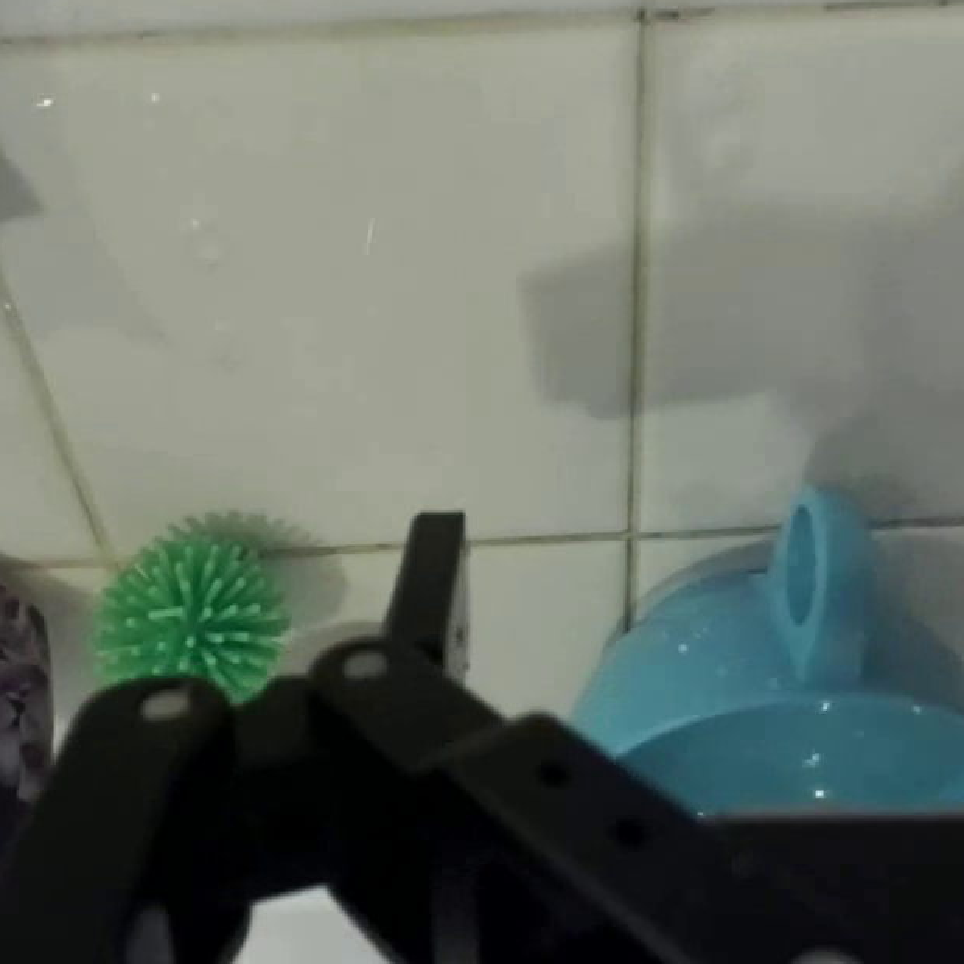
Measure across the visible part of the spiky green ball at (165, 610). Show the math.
Actual size: about 3.6 cm
Opposite edges: (100, 600), (284, 629)
Size in pixels = sqrt((284 - 100)^2 + (629 - 600)^2) = 186 px
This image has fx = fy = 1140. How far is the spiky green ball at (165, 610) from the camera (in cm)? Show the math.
Distance from the camera = focal length * actual size / size in pixels = 1140 * 3.6 / 186 = 22.1 cm
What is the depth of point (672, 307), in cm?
20.8
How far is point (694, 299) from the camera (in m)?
0.207
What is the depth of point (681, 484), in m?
0.237
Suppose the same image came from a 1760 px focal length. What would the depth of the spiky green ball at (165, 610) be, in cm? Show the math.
Distance from the camera = focal length * actual size / size in pixels = 1760 * 3.6 / 186 = 34.1 cm
